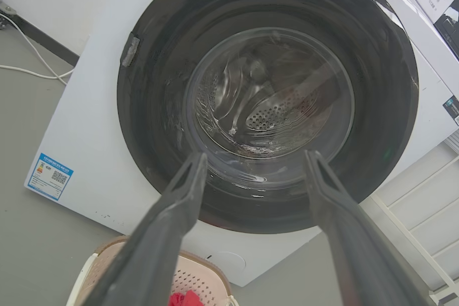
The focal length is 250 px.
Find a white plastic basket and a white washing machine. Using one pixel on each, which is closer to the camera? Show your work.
White plastic basket: at (199, 277), depth ≈ 55.1 cm
White washing machine: at (248, 65), depth ≈ 44.5 cm
Compare the depths: 44.5 < 55.1
Closer to the camera: white washing machine
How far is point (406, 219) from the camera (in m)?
1.83
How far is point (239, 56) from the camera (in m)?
0.43
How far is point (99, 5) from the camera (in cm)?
84.9
